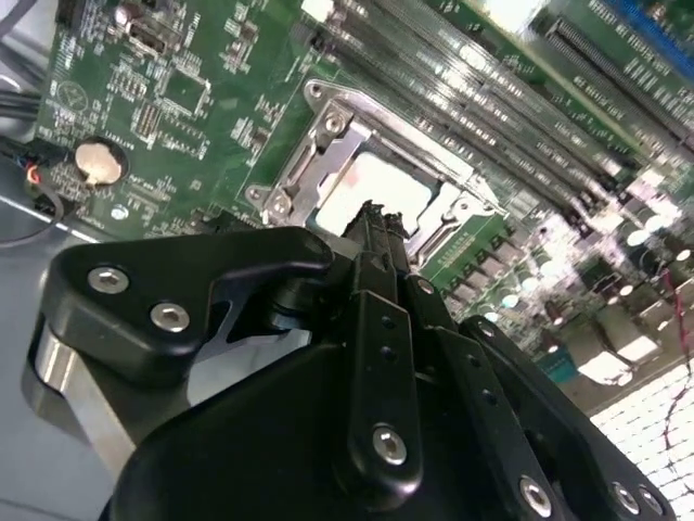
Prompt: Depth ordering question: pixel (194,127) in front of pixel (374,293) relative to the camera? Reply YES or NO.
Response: NO

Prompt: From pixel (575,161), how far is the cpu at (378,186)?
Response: about 0.085 m

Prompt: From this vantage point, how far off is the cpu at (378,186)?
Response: about 0.189 m

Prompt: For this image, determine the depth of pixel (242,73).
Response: about 0.171 m

